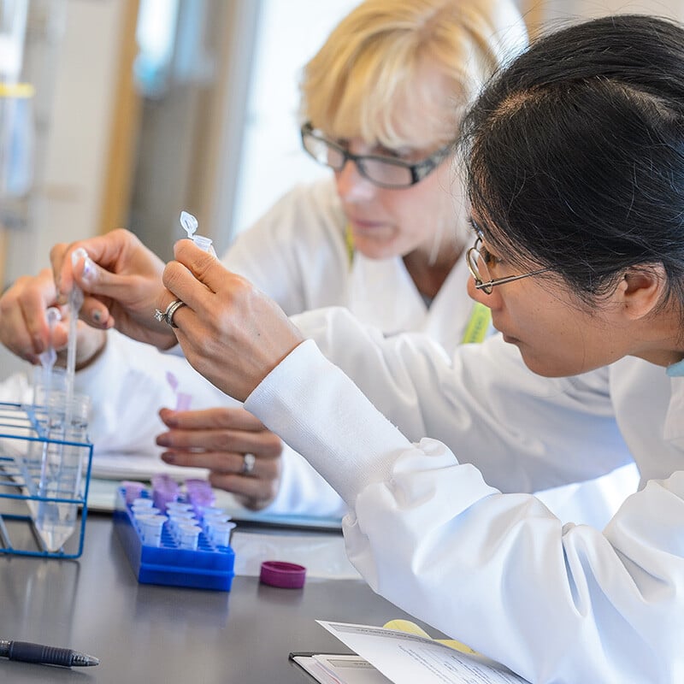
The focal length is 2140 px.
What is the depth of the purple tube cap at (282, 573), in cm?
160.2
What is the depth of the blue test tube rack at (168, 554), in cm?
155.2
